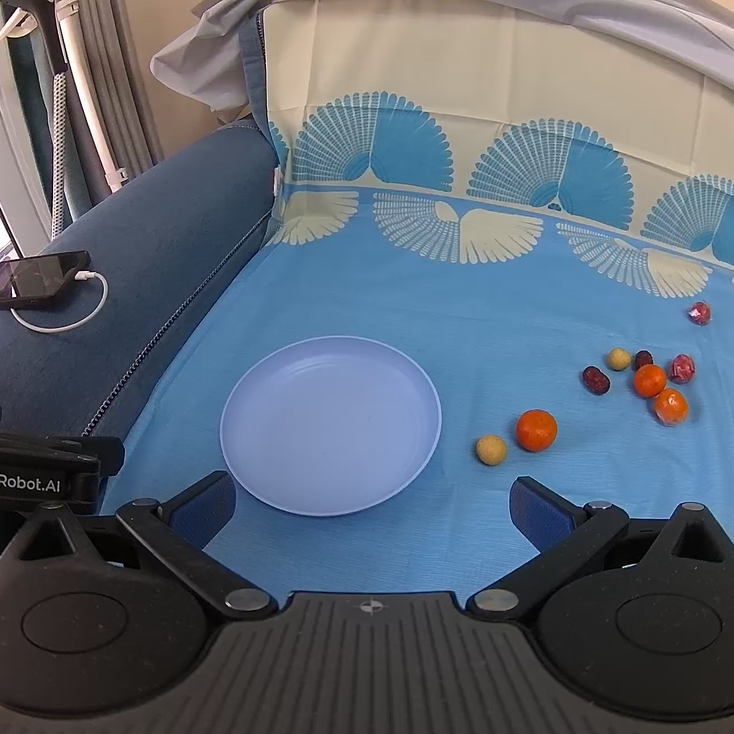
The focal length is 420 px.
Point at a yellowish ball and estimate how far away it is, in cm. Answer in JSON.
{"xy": [491, 450], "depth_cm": 35.1}
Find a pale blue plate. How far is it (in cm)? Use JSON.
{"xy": [330, 432], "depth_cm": 38.7}
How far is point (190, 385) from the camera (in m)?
0.429
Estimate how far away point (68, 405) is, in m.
0.317
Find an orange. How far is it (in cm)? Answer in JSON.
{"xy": [537, 430], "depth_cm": 35.2}
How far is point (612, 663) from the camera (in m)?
0.039
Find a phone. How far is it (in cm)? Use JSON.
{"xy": [29, 280], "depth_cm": 31.0}
